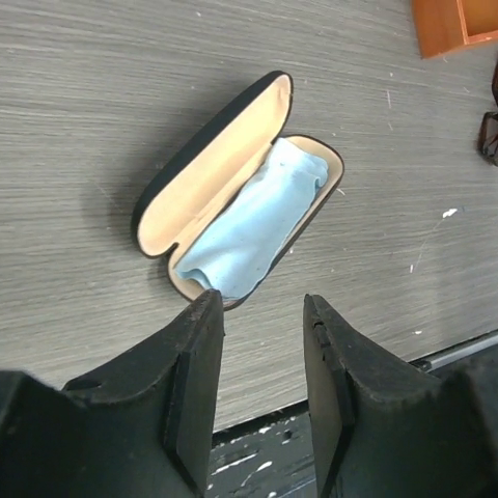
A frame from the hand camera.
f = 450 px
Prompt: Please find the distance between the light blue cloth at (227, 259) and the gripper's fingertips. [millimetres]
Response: Something like 151 mm.

